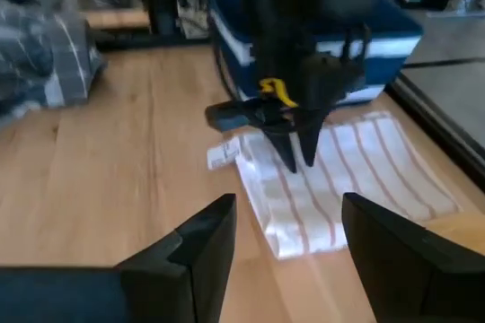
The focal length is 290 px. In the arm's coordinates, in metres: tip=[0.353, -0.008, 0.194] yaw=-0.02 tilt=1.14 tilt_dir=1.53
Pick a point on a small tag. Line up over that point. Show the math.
Small tag: at (221, 158)
Spot straight below the gripper: below the image
Offset right in the image: about -0.057 m
Offset up in the image: about 0.211 m
Image right, in the arm's axes = (cos(yaw), sin(yaw)) = (cos(-0.02), sin(-0.02)) = (1.000, -0.020)
Image up, in the arm's axes = (-sin(yaw), cos(yaw)) = (0.020, 1.000)
Move = offset right * image right + offset up * image up = -0.057 * (1.000, -0.020) + 0.211 * (0.020, 1.000) = (-0.053, 0.212) m
Target = tip + move = (0.353, -0.008) + (-0.053, 0.212) = (0.300, 0.204) m
Length of the move = sqrt((-0.053)^2 + 0.212^2) = 0.219 m
Lined up before moving (within 0.02 m)? 0.219 >= 0.02, so no
